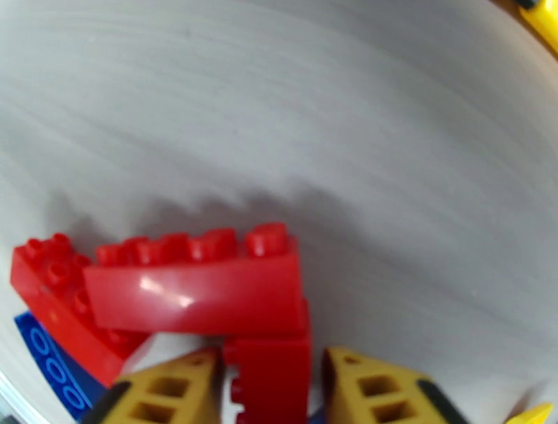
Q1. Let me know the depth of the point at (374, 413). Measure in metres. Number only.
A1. 0.057

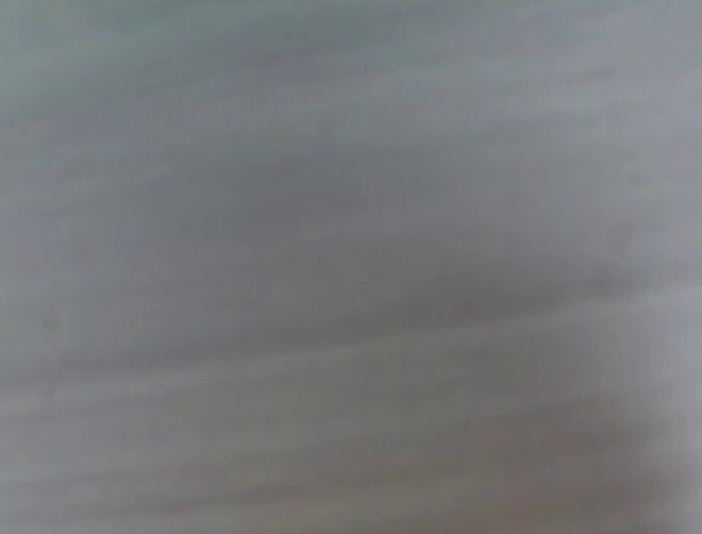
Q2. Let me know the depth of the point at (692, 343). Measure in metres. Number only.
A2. 0.085

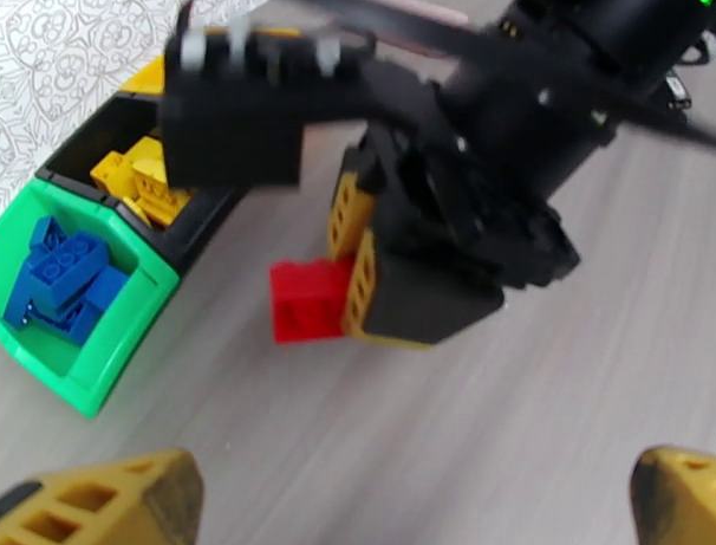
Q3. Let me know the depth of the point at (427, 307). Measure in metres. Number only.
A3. 0.182

